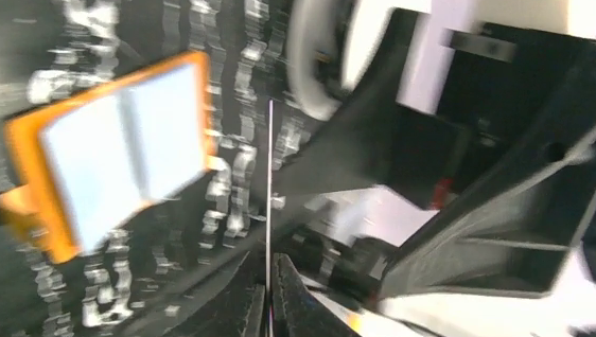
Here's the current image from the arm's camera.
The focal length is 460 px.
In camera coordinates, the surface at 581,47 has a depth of 18.5 cm.
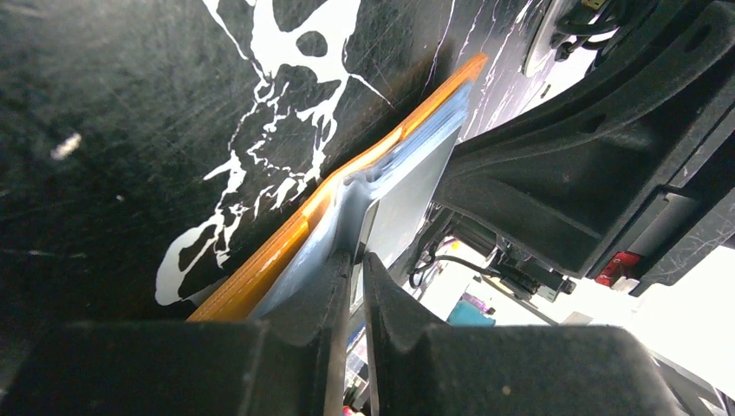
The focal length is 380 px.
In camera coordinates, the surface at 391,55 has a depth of 9.7 cm.
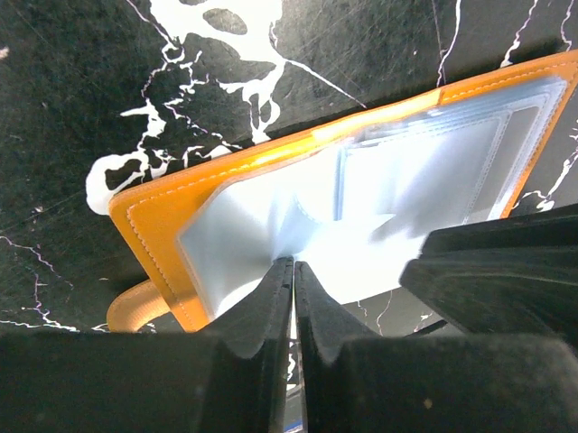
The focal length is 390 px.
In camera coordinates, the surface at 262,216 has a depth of 12.5 cm.
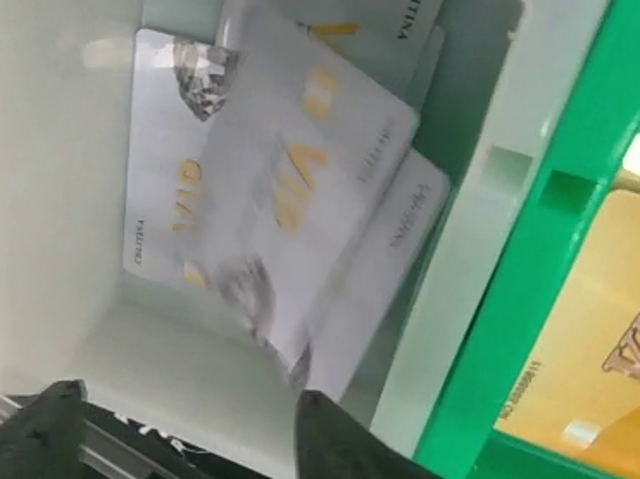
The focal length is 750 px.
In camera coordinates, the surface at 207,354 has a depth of 24.8 cm.
